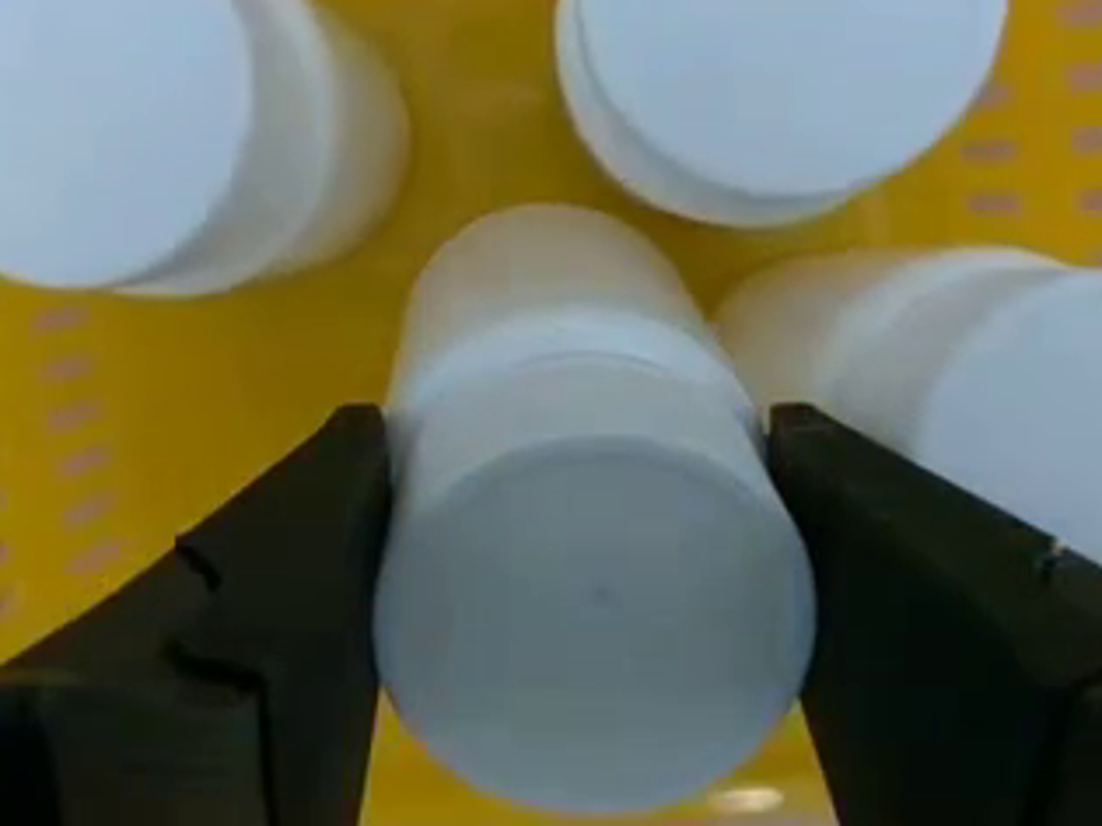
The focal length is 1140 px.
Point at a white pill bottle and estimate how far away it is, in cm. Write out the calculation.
Position in the image: (585, 586)
Endpoints: (397, 499), (792, 523)
Size in pixels = √((792 − 397)² + (523 − 499)²) = 396 px
Real size ≈ 2.9 cm
Depth = focal length × real size / size in pixels = 1140 × 2.9 / 396 = 8.3 cm
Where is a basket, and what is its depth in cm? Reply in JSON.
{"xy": [449, 43], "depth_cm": 16.7}
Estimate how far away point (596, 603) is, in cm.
8.3
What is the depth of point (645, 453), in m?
0.082
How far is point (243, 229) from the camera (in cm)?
10.4
